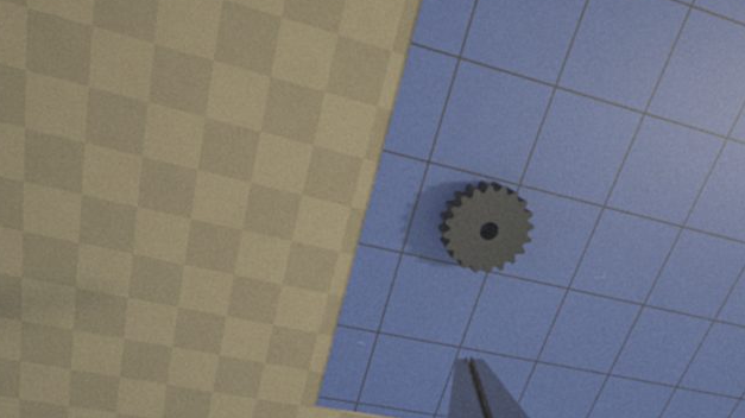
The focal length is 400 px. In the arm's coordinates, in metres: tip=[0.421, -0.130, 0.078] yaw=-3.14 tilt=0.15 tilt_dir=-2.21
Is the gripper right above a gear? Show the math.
Gear: pixel (498, 232)
Going straight down, the gripper lands at: (416, 260)
Offset right in the image ≈ 0.034 m
Offset up in the image ≈ 0.016 m
Image right, in the arm's axes = (cos(yaw), sin(yaw)) = (cos(-3.14), sin(-3.14)) = (-1.000, -0.002)
Image up, in the arm's axes = (-sin(yaw), cos(yaw)) = (0.002, -1.000)
Move = offset right × image right + offset up × image up = 0.034 × (-1.000, -0.002) + 0.016 × (0.002, -1.000) = (-0.034, -0.016) m
New position = tip + move = (0.421, -0.130) + (-0.034, -0.016) = (0.387, -0.146) m
Distance to move = √((-0.034)² + (-0.016)²) = 0.038 m
Lined up (within 0.02 m)? 0.038 ≥ 0.02, so no
